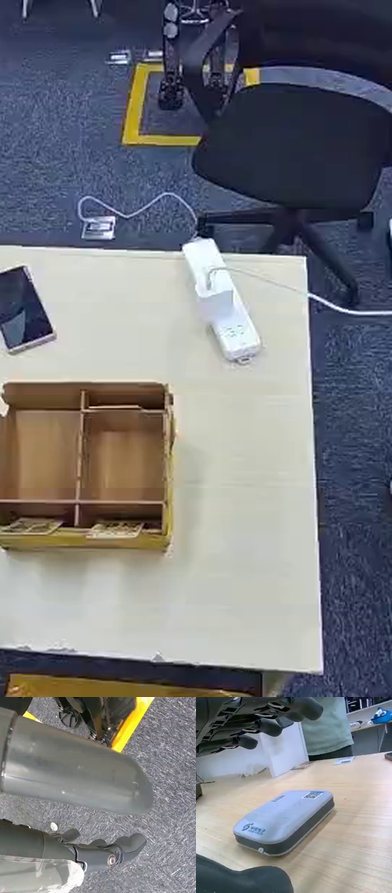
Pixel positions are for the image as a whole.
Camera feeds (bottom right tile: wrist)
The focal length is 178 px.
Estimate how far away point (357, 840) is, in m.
0.171
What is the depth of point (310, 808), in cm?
20.6
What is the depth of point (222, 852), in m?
0.215
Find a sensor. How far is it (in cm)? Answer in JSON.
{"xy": [284, 818], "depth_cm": 19.5}
